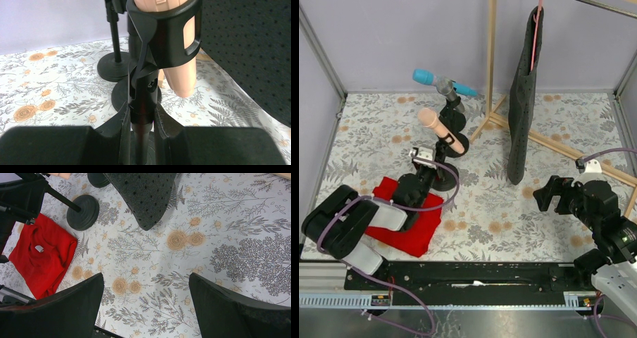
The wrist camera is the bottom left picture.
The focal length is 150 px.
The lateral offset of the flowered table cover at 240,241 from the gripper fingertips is 177 mm to the right.
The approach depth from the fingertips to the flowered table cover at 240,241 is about 119 mm.
